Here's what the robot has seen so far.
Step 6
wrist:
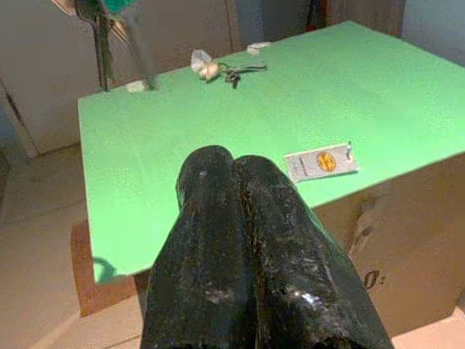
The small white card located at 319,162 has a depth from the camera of 49.2cm.
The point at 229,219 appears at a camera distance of 6.8cm.
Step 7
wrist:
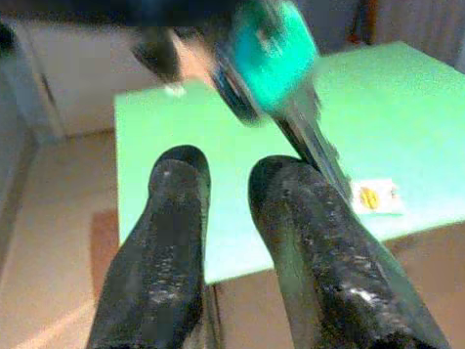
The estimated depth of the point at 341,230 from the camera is 6.8cm.
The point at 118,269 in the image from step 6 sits 41.4cm from the camera.
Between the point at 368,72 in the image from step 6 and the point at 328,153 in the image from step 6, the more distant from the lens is the point at 368,72 in the image from step 6.
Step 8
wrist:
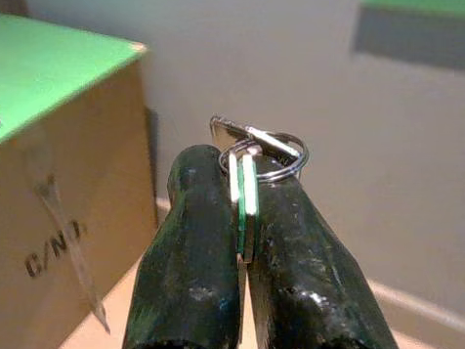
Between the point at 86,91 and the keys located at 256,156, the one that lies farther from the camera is the point at 86,91.
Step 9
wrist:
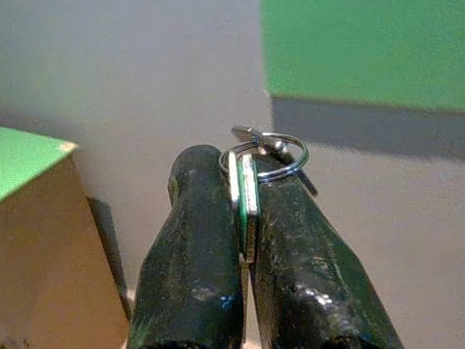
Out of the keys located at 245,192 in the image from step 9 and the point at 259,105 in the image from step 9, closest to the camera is the keys located at 245,192 in the image from step 9.
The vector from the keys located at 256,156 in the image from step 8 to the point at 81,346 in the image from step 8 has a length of 80.2cm.
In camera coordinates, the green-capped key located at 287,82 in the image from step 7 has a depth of 8.2cm.
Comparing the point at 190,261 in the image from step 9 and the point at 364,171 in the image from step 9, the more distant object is the point at 364,171 in the image from step 9.
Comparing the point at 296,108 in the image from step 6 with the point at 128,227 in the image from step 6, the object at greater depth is the point at 296,108 in the image from step 6.
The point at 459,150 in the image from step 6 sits 49.2cm from the camera.
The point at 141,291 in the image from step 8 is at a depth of 6.2cm.
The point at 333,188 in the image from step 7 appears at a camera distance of 8.4cm.
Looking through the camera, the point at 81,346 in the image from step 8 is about 75.6cm away.
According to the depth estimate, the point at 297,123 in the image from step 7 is 9.1cm from the camera.
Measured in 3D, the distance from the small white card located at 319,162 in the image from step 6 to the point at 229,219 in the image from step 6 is 43.8cm.
